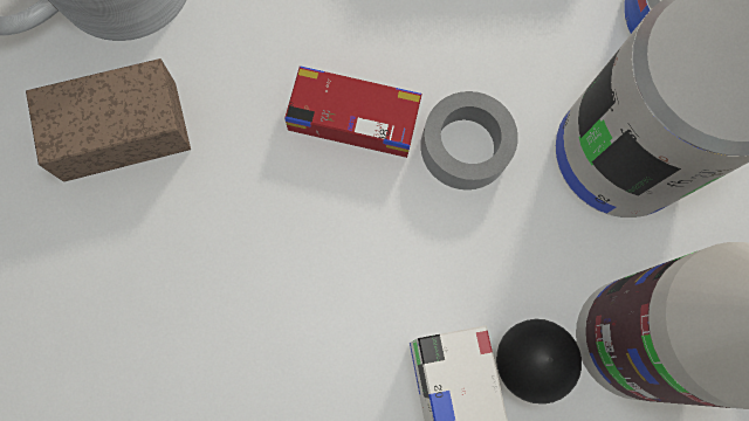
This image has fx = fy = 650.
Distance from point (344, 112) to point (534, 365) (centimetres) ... 15.7
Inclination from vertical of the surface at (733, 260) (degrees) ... 32
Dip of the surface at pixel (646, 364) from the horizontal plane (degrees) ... 90
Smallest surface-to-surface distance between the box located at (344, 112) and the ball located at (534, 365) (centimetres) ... 10.4
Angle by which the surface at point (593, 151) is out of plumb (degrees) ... 0
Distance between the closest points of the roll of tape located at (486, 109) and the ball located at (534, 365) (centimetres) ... 7.4
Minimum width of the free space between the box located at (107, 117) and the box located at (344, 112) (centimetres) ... 5.3
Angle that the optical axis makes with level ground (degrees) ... 76
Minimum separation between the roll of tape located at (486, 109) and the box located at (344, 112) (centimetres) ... 0.5
